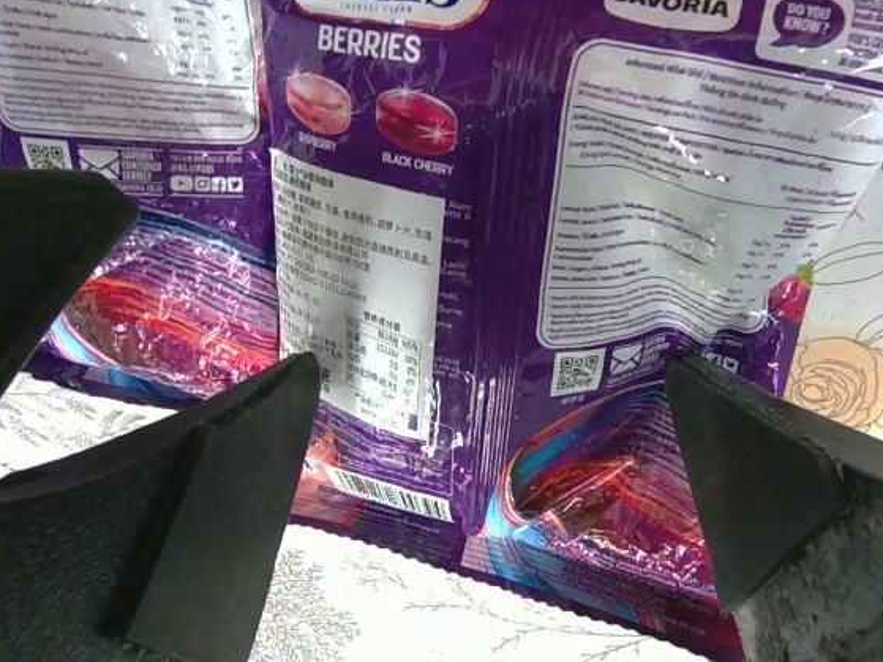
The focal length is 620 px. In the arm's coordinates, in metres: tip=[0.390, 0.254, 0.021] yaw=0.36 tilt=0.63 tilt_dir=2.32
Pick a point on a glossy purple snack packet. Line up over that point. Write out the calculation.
Glossy purple snack packet: at (572, 128)
Going straight down, the gripper lands at: (492, 367)
Error right in the picture ≈ 0.020 m
Error up in the picture ≈ 0.057 m
Picture right, in the arm's axes = (cos(yaw), sin(yaw)) = (cos(0.36), sin(0.36)) = (0.936, 0.352)
Picture up, in the arm's axes = (-sin(yaw), cos(yaw)) = (-0.352, 0.936)
Move = error right × picture right + error up × picture up = 0.020 × (0.936, 0.352) + 0.057 × (-0.352, 0.936) = (-0.001, 0.060) m
Target = tip + move = (0.390, 0.254) + (-0.001, 0.060) = (0.389, 0.314) m
Length of the move = √((-0.001)² + 0.060²) = 0.060 m
Already lined up (within 0.02 m)? 0.060 ≥ 0.02, so no
